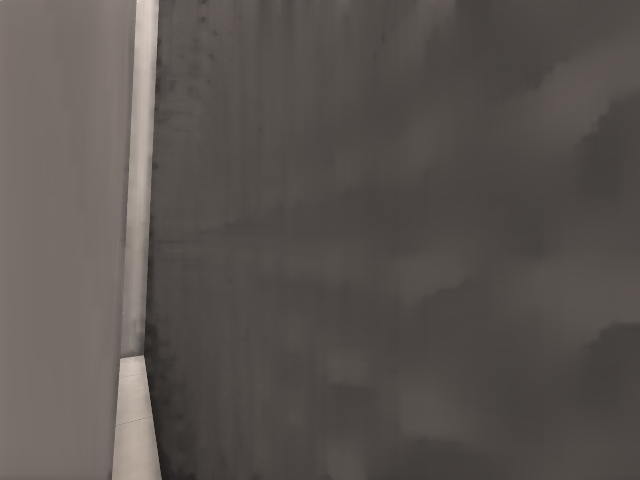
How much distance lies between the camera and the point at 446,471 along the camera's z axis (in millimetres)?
94

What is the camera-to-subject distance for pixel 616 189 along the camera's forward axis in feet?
0.208

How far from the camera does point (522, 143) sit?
7.9cm

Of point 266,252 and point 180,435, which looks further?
point 180,435

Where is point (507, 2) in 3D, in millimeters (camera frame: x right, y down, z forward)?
(53, -68, 84)

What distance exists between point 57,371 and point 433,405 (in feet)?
0.346

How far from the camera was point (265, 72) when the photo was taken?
23.8 cm

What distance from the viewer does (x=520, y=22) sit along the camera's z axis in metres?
0.081

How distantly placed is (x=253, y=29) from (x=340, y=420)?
1.027 ft

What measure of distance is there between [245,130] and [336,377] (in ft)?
0.750

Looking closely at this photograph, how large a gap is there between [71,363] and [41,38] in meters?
0.081

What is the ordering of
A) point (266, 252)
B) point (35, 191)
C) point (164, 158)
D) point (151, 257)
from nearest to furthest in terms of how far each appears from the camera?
point (35, 191) → point (266, 252) → point (164, 158) → point (151, 257)

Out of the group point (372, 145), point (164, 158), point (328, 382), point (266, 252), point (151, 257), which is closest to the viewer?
point (372, 145)

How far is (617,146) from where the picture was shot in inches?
2.50

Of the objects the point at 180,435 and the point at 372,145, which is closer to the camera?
the point at 372,145

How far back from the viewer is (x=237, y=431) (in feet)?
0.861

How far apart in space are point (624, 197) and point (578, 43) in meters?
0.039

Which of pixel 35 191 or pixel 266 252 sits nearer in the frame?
pixel 35 191

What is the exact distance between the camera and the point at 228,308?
0.300 meters

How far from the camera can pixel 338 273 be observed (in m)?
0.146

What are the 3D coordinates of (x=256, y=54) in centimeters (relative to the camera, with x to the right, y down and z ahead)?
(-5.6, -16.3, 25.8)

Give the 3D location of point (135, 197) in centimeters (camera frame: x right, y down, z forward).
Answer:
(-94.4, -21.7, 150.3)
